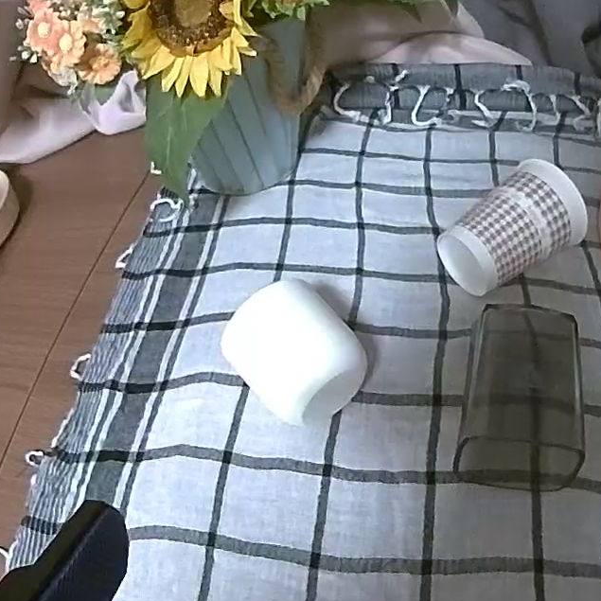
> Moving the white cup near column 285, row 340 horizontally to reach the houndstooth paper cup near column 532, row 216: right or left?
right
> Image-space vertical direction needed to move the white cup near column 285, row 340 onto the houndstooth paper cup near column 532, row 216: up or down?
up
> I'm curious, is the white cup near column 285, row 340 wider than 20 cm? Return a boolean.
false
